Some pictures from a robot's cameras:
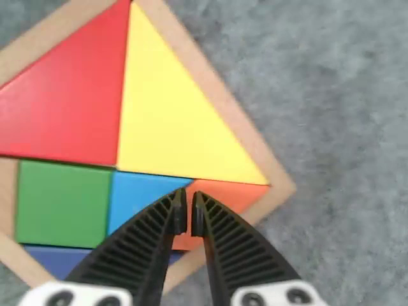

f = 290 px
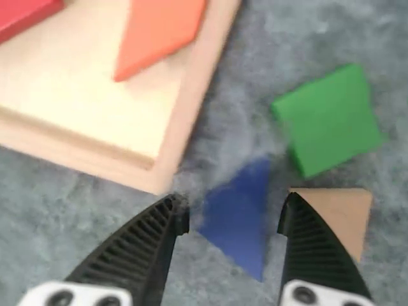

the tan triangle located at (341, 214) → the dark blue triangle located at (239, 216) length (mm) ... 44
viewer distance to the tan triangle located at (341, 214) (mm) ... 125
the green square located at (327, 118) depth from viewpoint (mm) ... 113
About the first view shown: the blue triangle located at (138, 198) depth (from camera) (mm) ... 126
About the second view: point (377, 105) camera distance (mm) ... 121
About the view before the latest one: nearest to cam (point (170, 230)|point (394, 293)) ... point (170, 230)
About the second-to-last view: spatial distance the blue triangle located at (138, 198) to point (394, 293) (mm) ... 169
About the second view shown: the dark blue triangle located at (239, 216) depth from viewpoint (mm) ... 131
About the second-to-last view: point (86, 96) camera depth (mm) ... 115
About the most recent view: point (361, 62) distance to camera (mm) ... 116
